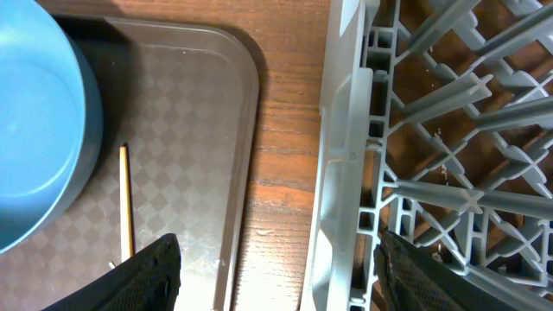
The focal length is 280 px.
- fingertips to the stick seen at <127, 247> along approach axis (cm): 10
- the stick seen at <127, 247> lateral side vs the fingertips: left
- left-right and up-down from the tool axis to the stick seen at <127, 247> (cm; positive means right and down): -12, 9
